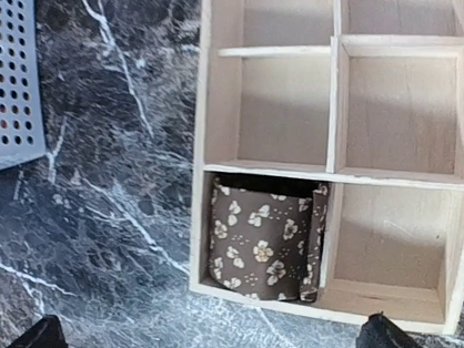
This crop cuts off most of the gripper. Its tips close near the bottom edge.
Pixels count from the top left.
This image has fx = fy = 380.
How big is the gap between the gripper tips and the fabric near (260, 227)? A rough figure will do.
4 in
